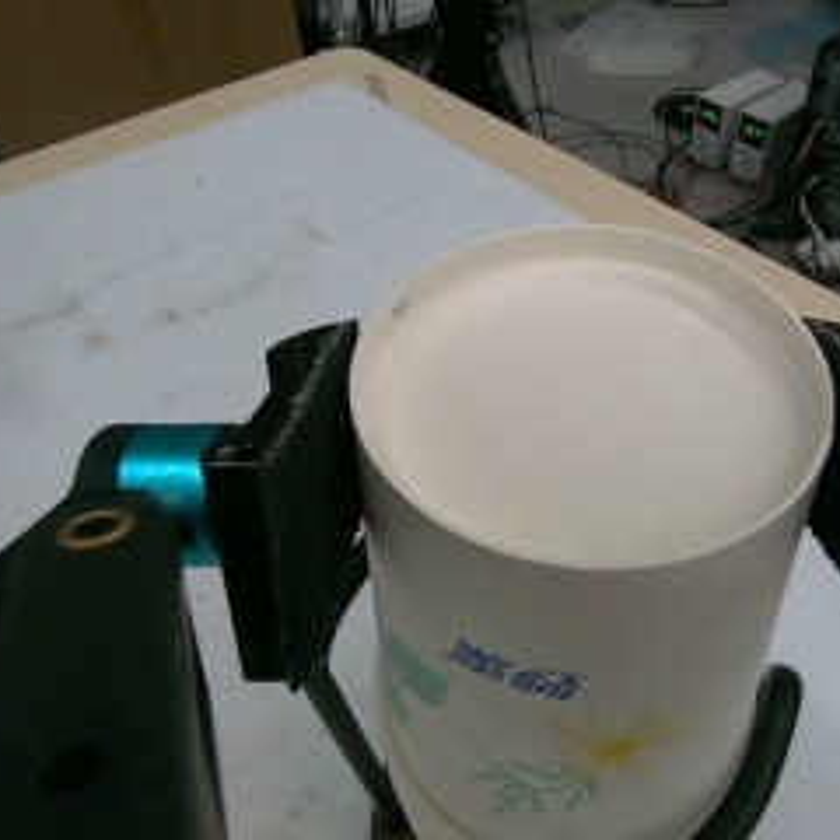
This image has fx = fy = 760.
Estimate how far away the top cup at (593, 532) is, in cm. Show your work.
Physical size: about 4.9 cm
Edges: (369, 532), (799, 532)
Size in pixels = 799 - 369 = 430 px
Distance from the camera = focal length * physical size / size in pixels = 760 * 4.9 / 430 = 8.7 cm
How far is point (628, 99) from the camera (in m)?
2.131
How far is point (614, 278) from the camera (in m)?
0.106
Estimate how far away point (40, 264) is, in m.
0.436
